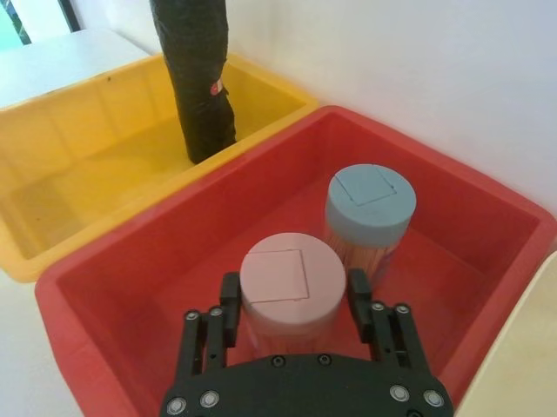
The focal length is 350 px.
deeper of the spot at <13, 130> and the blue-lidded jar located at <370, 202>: The spot at <13, 130>.
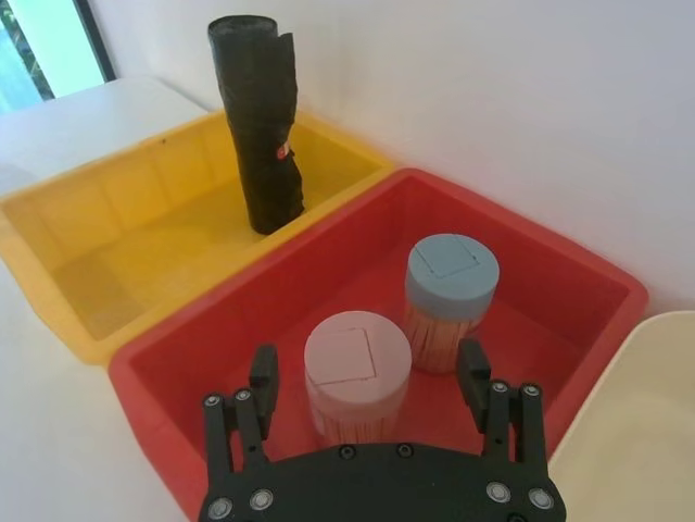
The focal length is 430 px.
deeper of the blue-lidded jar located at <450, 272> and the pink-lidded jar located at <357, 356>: The blue-lidded jar.
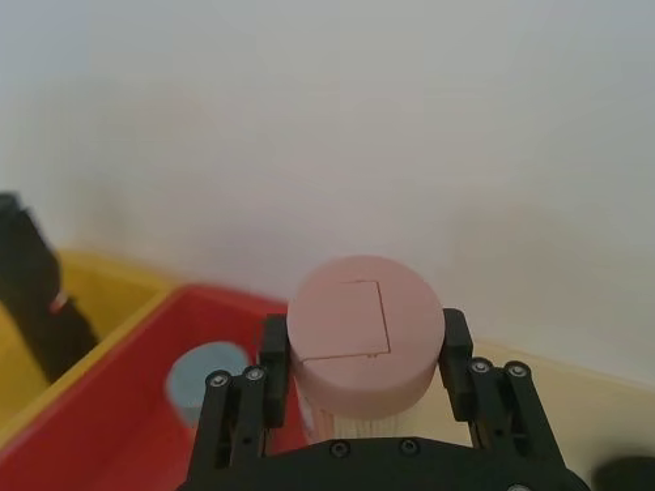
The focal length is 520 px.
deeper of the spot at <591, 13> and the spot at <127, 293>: The spot at <127, 293>.
